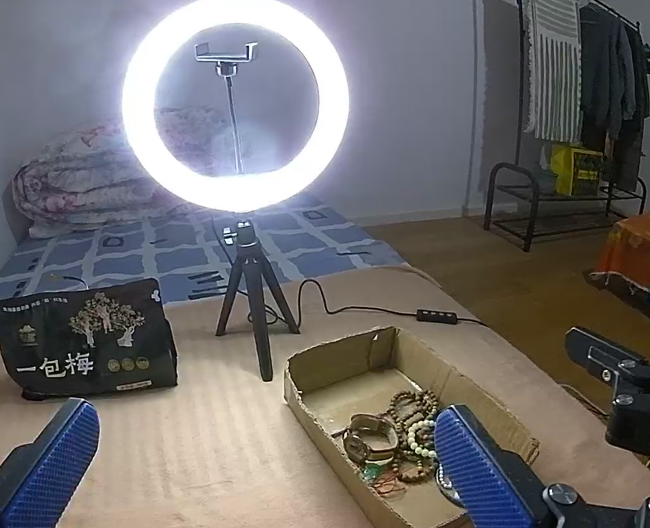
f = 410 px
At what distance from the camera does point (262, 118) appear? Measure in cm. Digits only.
165.7
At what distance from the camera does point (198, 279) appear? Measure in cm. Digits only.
80.4
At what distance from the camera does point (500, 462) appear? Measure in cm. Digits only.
8.7
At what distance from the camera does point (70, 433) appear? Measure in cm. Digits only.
7.7
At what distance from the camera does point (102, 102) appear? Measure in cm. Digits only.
130.6
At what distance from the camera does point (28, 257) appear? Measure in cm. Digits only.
91.0
